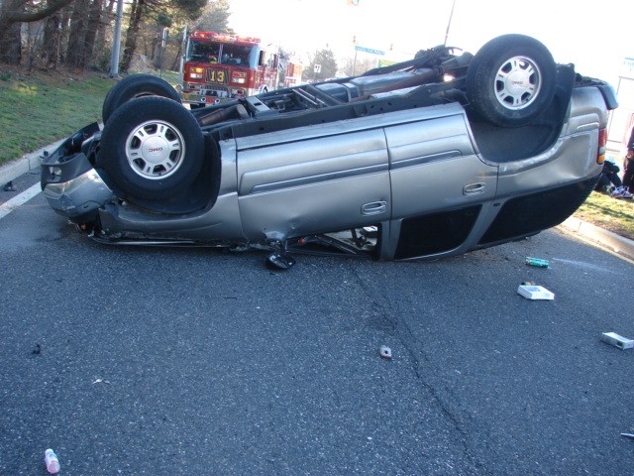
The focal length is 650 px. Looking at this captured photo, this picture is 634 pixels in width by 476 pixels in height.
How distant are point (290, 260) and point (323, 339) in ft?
4.56

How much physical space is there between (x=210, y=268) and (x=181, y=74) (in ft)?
48.4

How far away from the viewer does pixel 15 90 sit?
17.2m

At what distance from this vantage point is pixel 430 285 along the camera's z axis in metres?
5.59

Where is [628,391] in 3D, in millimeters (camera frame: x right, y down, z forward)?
(1967, 967, 4121)

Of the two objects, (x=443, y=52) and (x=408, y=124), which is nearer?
(x=408, y=124)

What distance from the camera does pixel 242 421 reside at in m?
3.24

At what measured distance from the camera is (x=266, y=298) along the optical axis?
4.86 metres

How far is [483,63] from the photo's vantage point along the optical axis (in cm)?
542

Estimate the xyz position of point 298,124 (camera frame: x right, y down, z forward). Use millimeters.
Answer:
(-153, -945, 5438)

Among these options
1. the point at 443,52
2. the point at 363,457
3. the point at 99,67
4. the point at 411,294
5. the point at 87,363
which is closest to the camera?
the point at 363,457

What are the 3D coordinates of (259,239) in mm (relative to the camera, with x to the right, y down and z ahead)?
(-484, 12, 5453)

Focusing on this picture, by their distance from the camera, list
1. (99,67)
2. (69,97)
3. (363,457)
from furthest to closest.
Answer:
1. (99,67)
2. (69,97)
3. (363,457)

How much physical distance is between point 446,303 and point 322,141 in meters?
1.64

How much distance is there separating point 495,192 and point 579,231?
416cm

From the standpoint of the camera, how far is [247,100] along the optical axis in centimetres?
639

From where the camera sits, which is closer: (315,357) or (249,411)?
(249,411)

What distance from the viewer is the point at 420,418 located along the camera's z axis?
347 centimetres

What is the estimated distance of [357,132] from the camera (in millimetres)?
5363

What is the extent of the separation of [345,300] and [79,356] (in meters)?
2.04

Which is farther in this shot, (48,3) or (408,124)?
(48,3)

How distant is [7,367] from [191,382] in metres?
0.98

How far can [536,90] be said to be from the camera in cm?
556
